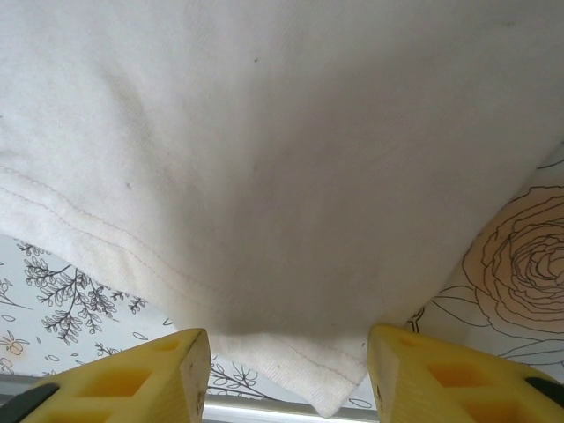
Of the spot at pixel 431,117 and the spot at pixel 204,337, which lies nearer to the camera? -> The spot at pixel 431,117
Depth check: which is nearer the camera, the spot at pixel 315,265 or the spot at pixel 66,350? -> The spot at pixel 315,265
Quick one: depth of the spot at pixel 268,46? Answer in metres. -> Approximately 0.070 m
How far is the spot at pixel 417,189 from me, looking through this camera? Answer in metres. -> Approximately 0.074 m
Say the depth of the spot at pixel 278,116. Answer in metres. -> Approximately 0.076 m
